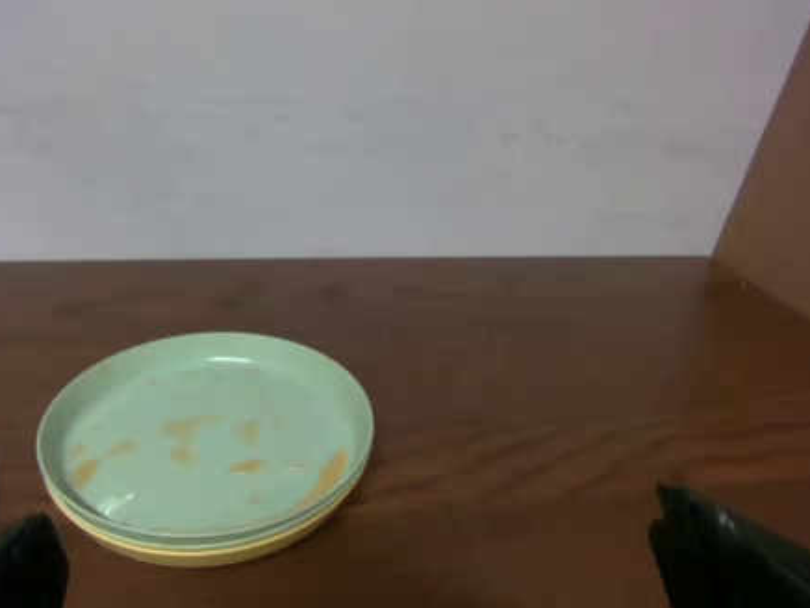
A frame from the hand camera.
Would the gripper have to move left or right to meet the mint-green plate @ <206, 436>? From what I can see, left.
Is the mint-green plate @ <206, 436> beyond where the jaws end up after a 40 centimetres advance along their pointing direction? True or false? false
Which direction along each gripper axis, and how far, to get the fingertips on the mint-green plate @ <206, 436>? Shift 8.2 centimetres to the left, 13.2 centimetres down and 22.4 centimetres forward.
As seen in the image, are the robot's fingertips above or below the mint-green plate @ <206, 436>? In the image, the robot's fingertips are below the mint-green plate @ <206, 436>.
